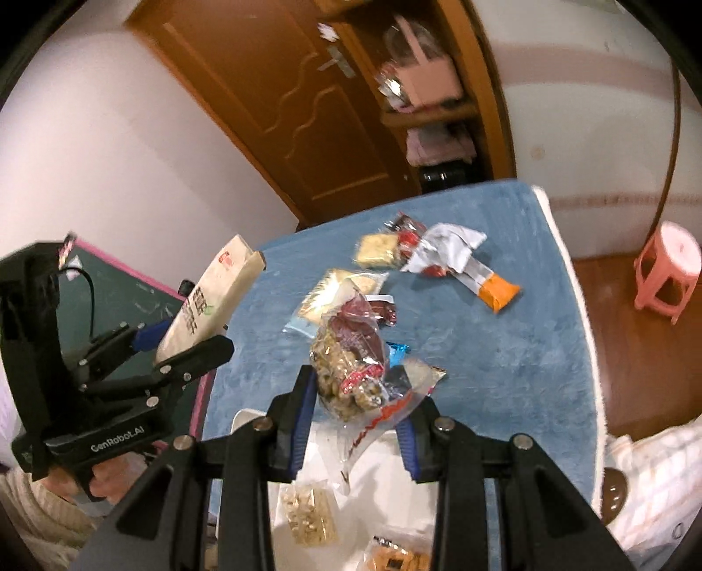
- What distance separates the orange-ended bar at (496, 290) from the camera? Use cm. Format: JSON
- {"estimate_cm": 31.9}
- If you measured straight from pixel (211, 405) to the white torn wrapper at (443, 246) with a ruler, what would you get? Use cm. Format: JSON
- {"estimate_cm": 54.1}
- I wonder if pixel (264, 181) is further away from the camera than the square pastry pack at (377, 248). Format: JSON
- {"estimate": true}
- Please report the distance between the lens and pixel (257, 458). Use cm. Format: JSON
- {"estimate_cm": 6.2}
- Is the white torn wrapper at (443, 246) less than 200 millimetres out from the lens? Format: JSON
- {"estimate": false}
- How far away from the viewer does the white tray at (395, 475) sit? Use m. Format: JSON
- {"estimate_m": 0.279}
